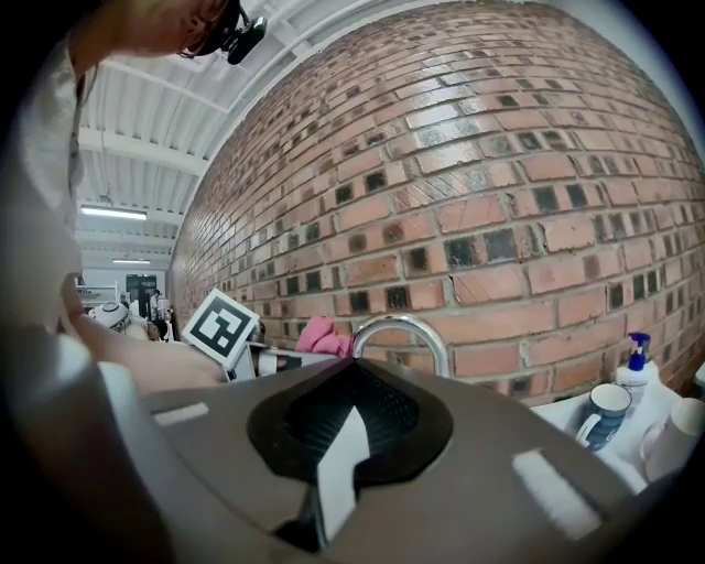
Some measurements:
Locate a faucet with one point. Write "skip" for anything that's not in the picture.
=> 404,322
am i right that pixel 342,314 is further from camera than pixel 213,186
=> Nope.
Say which is nearer to the lens: the cloth near 322,336 or pixel 231,170. Write "skip" for anything that's not in the picture.
=> The cloth near 322,336.
Estimate, in the real 3D scene, the distance from pixel 320,264 to pixel 255,136. Answer in centimetres.
=> 88.0 cm.
